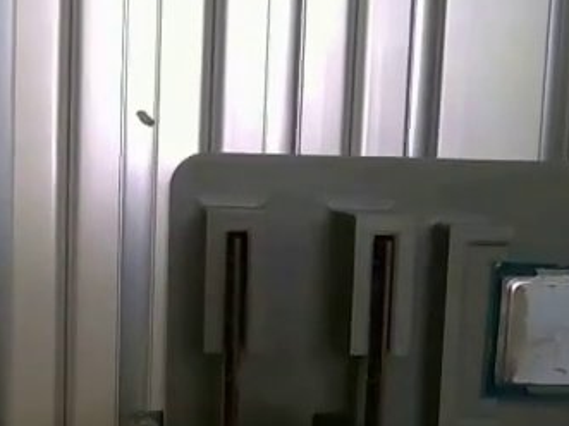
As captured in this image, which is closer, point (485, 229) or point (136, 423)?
point (136, 423)

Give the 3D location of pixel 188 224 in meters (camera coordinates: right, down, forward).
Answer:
(-0.026, 0.003, 0.182)

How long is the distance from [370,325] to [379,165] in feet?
0.142

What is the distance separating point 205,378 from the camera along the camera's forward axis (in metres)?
0.185

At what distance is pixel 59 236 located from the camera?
0.185 meters

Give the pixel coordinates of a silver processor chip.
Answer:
(554,330)

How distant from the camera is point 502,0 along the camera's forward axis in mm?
203

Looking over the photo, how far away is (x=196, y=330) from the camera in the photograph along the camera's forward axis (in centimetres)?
18.5

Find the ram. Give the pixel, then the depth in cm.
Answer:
(234,315), 16.7 cm

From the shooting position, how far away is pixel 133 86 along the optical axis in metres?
0.187

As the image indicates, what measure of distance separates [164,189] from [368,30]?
0.072 m

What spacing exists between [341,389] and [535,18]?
11.8cm

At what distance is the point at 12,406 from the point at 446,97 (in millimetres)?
152

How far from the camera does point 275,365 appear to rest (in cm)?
18.7

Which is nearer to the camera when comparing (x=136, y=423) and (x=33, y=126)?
(x=136, y=423)

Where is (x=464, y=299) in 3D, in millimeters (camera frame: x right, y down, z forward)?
(47, 23, 188)

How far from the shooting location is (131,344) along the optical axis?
18.9 centimetres

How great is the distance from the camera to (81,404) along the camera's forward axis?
0.616 ft

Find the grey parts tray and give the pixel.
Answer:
[325,196]

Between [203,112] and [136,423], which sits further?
[203,112]
